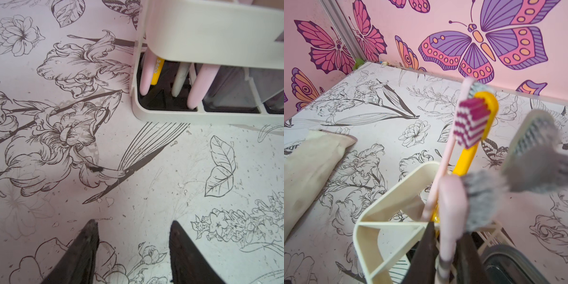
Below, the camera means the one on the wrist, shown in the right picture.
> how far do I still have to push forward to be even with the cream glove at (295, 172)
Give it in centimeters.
about 17.3 centimeters
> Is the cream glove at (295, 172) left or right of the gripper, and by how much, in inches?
11.0 inches to the left
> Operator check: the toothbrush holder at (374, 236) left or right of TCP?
left
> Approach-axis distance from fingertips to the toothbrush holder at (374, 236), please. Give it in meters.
about 0.013 meters
